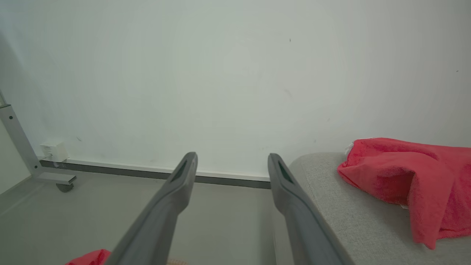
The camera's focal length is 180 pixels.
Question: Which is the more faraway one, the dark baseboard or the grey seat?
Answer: The dark baseboard

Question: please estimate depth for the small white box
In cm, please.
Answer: ~79.0 centimetres

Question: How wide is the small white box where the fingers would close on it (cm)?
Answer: ~9.8 centimetres

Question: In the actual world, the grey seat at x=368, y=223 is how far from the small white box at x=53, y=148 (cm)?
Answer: ~116.1 centimetres

